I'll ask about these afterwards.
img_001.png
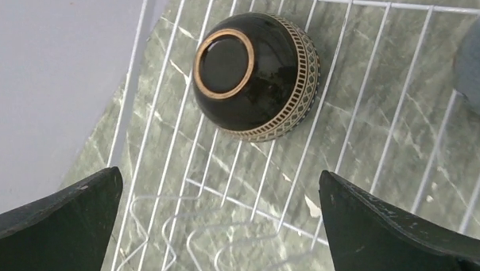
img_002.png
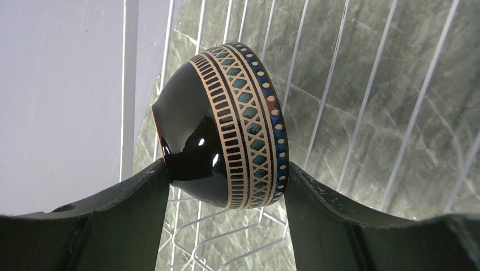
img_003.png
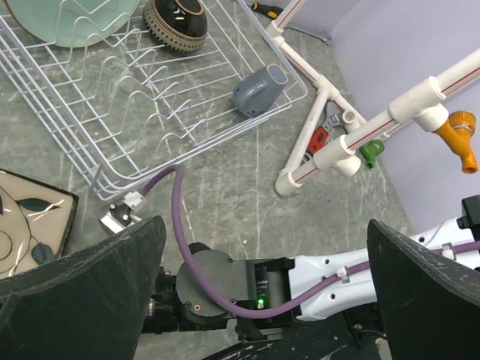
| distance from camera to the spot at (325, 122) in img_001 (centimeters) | 30.4 |
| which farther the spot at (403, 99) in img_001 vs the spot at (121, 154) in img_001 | spot at (121, 154) in img_001 |
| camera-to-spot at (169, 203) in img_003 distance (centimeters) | 52.8 |
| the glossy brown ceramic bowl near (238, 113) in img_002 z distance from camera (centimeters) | 11.5 |
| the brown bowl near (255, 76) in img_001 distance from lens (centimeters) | 24.8 |
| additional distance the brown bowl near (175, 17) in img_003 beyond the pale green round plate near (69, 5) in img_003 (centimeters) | 10.9 |
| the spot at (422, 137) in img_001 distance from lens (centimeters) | 26.5 |
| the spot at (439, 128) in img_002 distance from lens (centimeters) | 15.8 |
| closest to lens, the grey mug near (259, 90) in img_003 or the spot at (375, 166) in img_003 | grey mug near (259, 90) in img_003 |
